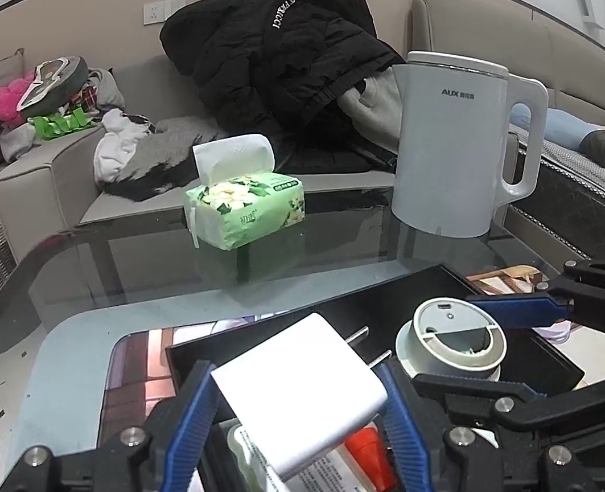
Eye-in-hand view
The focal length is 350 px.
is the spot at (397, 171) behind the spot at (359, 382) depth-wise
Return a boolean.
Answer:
True
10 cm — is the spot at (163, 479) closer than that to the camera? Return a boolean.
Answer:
True
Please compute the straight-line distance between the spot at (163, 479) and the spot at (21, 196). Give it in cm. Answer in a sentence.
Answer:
I get 78.7 cm.
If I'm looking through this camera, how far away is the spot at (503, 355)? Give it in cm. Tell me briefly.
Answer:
Roughly 13.8 cm.
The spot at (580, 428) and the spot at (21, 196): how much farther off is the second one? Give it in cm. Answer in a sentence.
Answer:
Depth difference is 49.1 cm.
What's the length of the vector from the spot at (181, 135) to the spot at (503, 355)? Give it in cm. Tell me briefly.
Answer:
101.8 cm
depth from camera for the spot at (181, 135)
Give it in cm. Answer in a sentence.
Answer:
I'd estimate 96.5 cm.
